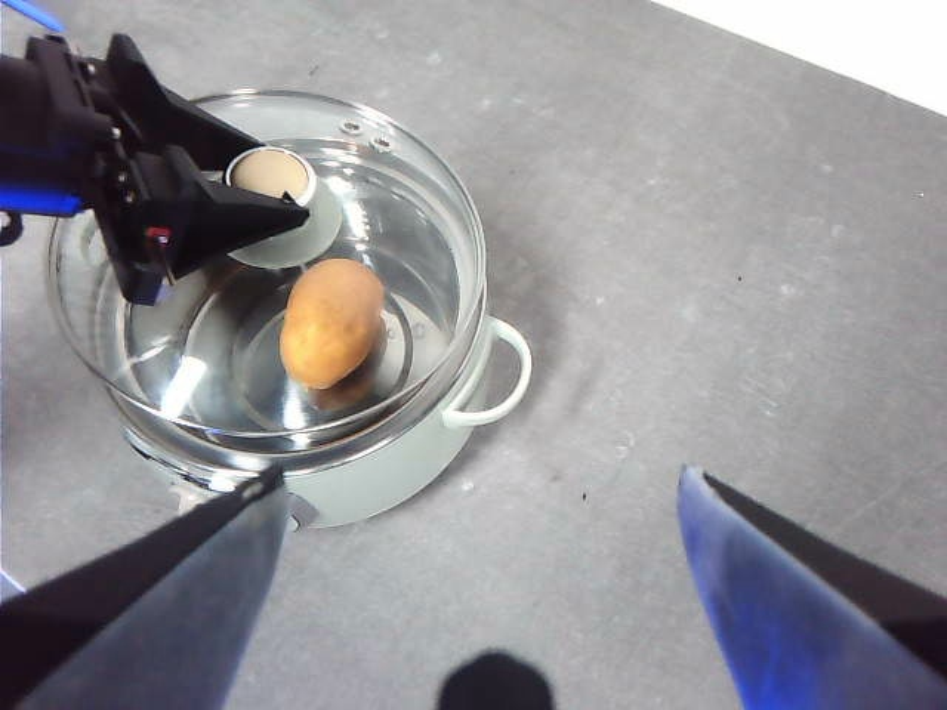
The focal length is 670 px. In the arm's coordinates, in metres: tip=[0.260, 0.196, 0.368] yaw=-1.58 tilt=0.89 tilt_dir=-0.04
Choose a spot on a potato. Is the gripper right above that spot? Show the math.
Potato: at (333, 309)
Spot straight below the gripper: (452, 657)
Offset right in the image ≈ -0.086 m
Offset up in the image ≈ 0.190 m
Image right, in the arm's axes = (cos(yaw), sin(yaw)) = (cos(-1.58), sin(-1.58)) = (-0.009, -1.000)
Image up, in the arm's axes = (-sin(yaw), cos(yaw)) = (1.000, -0.009)
Move = offset right × image right + offset up × image up = -0.086 × (-0.009, -1.000) + 0.190 × (1.000, -0.009) = (0.191, 0.084) m
Target = tip + move = (0.260, 0.196) + (0.191, 0.084) = (0.451, 0.280) m
Length of the move = √(0.191² + 0.084²) = 0.209 m
Lined up (within 0.02 m)? 0.209 ≥ 0.02, so no
